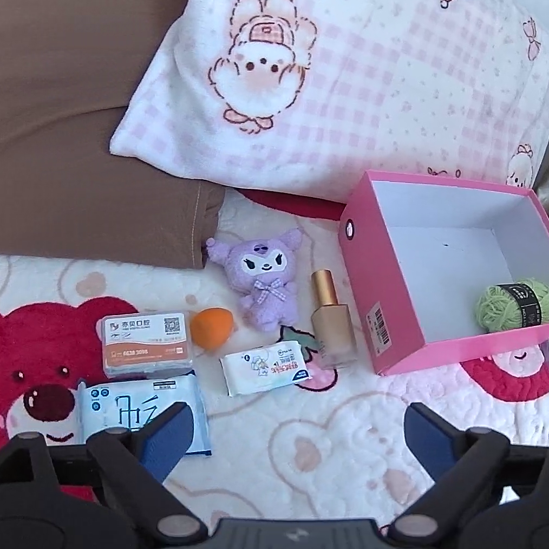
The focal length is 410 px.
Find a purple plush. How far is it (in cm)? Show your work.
Location: (262, 281)
Endpoints: (254, 240), (266, 333)
Size in pixels = √((266 − 254)² + (333 − 240)²) = 94 px
Physical size ≈ 10.1 cm
Depth = focal length × physical size / size in pixels = 410 × 10.1 / 94 = 44.1 cm
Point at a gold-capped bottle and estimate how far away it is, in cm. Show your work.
Location: (332, 325)
Endpoints: (320, 270), (341, 366)
Size in pixels = √((341 − 320)² + (366 − 270)²) = 98 px
Physical size ≈ 11.2 cm
Depth = focal length × physical size / size in pixels = 410 × 11.2 / 98 = 46.9 cm
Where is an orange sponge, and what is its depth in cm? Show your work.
Location: (211, 329)
Endpoints: (190, 332), (234, 327)
Size in pixels = √((234 − 190)² + (332 − 327)²) = 44 px
Physical size ≈ 4.5 cm
Depth = focal length × physical size / size in pixels = 410 × 4.5 / 44 = 41.9 cm
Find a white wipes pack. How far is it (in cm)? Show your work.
Location: (265, 370)
Endpoints: (224, 378), (303, 359)
Size in pixels = √((303 − 224)² + (378 − 359)²) = 81 px
Physical size ≈ 8.2 cm
Depth = focal length × physical size / size in pixels = 410 × 8.2 / 81 = 41.5 cm
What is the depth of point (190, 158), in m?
0.37
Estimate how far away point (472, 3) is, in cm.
37.8
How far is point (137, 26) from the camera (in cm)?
31.4
